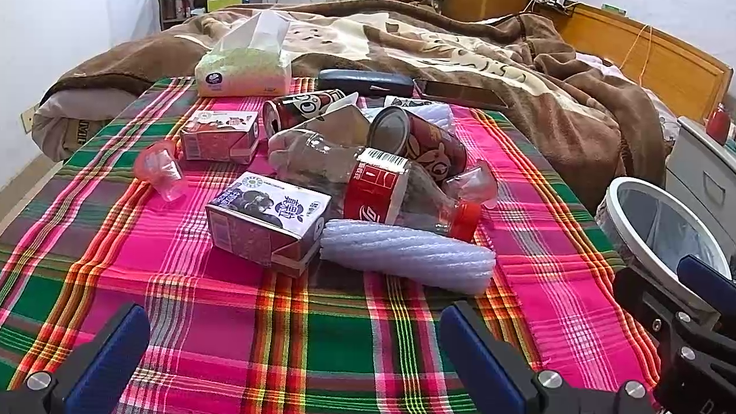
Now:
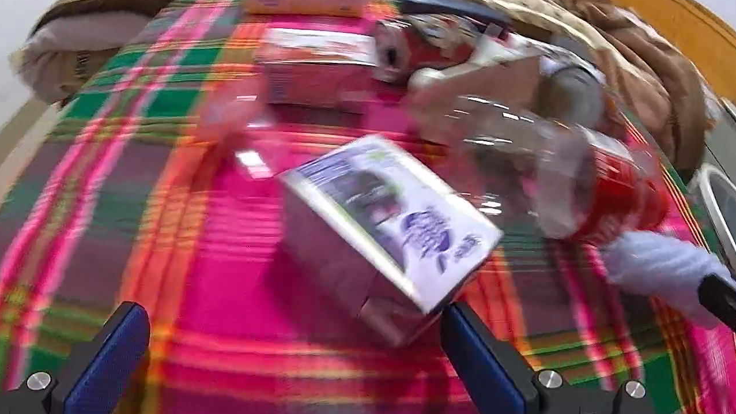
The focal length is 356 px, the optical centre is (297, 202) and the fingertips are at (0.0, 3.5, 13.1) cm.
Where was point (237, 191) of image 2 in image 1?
[157, 206]
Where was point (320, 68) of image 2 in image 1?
[216, 135]
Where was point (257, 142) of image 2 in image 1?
[174, 181]
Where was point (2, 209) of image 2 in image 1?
[23, 213]
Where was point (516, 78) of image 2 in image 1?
[334, 126]
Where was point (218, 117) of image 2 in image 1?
[150, 168]
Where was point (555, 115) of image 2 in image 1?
[372, 145]
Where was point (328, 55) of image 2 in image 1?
[222, 127]
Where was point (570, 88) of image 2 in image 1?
[390, 126]
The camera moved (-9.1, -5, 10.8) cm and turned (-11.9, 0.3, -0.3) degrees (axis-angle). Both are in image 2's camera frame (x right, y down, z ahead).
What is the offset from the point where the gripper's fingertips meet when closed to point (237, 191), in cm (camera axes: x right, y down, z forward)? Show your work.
Same point in image 1: (157, 206)
Lens distortion: too large to triangulate
Depth ≈ 17.0 cm
Right of the camera = (x − centre x) × depth / focal length = (237 − 297) × 17.0 / 356 = -2.9 cm
Down from the camera = (y − centre y) × depth / focal length = (191 − 202) × 17.0 / 356 = -0.5 cm
From the fingertips = (right, down, depth) − fingertips = (-2.9, -0.5, 17.0) − (0.0, 3.5, 13.1) = (-2.9, -4.0, 3.9) cm
Between the fingers? no
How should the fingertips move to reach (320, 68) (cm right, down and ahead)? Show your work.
Same point in image 1: (216, 135)
Lens distortion: small
Corrected for the turn = (216, 135) rotated by (11.9, -0.3, 0.3) degrees = (209, 54)
Disparity in x = 209 − 320 = -111 px
Pixels from centre = 209 − 297 = -88 px
Depth = (focal length × move right − pixels from centre × move ahead) / disparity = (356 × (-9.1) − (-88) × 10.8) / (-111) = (-3239.6 − (-950.4)) / (-111) = -2289.2 / (-111) = 20.6 cm
Right of the camera ≈ 1.4 cm
Down from the camera ≈ -8.2 cm
From the fingertips = (right, down, depth) − fingertips = (1.4, -8.2, 20.6) − (0.0, 3.5, 13.1) = (1.4, -11.7, 7.5) cm
Between the fingers? no
